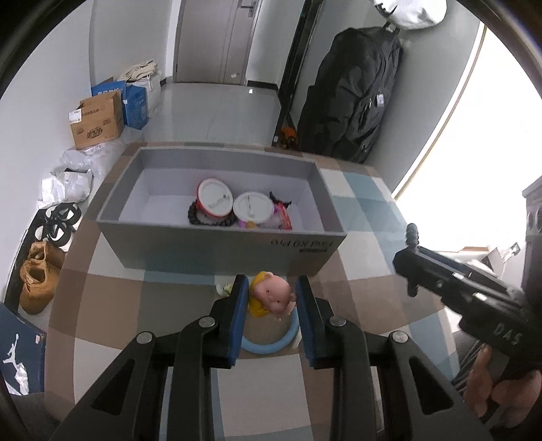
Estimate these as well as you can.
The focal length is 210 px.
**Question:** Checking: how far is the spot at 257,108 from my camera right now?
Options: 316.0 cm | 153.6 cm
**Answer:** 153.6 cm

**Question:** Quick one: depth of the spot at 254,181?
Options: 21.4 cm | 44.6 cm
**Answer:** 21.4 cm

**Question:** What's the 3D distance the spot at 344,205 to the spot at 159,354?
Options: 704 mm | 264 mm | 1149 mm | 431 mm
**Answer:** 264 mm

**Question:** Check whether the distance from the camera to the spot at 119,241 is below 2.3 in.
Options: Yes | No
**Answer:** No

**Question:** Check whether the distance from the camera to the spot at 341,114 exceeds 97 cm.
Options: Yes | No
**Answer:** No

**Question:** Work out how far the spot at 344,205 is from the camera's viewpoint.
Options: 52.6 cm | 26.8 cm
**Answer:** 26.8 cm

